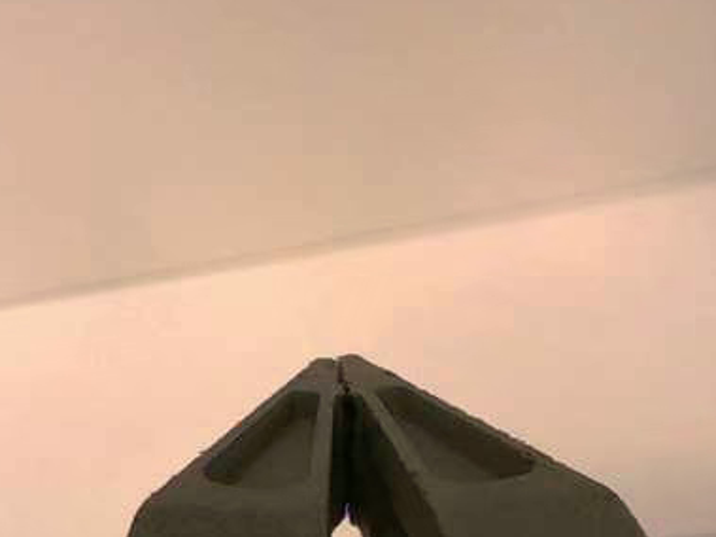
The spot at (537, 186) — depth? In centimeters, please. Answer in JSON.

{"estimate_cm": 68.8}

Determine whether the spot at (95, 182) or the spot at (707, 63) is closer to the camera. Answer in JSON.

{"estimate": "spot at (95, 182)"}

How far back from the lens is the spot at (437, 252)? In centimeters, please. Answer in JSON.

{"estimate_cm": 69.6}

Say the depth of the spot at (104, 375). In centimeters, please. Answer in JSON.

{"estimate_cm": 59.6}

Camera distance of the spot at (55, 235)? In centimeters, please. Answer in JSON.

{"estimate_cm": 58.7}

